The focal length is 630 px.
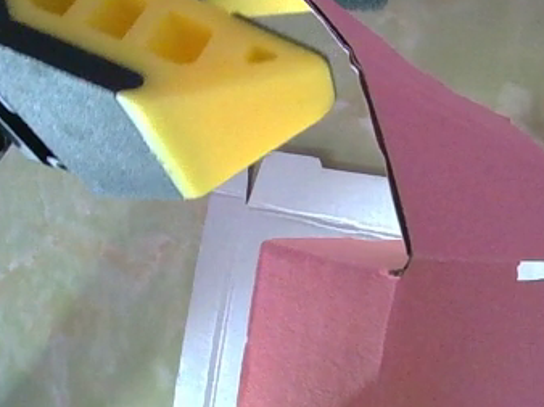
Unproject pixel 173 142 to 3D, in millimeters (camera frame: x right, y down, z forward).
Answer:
(-18, -11, 122)

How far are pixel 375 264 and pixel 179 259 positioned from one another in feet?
0.808

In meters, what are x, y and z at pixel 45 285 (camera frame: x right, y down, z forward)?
(-0.141, 0.052, 0.419)

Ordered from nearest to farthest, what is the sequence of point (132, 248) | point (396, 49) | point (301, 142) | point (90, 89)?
point (90, 89)
point (396, 49)
point (301, 142)
point (132, 248)

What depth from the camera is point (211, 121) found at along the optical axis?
0.121 metres

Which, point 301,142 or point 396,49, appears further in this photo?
point 301,142

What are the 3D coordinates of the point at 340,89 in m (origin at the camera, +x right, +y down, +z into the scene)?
(0.028, -0.047, 0.257)

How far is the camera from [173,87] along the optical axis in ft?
0.377

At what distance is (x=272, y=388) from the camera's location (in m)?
0.094

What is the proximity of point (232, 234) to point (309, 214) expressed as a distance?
0.158 ft

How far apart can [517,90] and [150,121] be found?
0.137 metres

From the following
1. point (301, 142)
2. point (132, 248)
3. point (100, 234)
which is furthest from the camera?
point (100, 234)

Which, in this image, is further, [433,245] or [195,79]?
[195,79]

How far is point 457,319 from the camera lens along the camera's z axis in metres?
0.093

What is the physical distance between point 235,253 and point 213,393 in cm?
6.6

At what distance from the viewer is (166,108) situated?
0.378 ft

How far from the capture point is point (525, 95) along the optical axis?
0.657ft

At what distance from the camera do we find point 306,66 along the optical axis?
0.121m

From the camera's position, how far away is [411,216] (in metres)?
0.084

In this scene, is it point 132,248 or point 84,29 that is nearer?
point 84,29

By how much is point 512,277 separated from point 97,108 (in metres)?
0.081

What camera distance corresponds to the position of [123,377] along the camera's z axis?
0.352m

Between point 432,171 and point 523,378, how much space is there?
0.058 meters
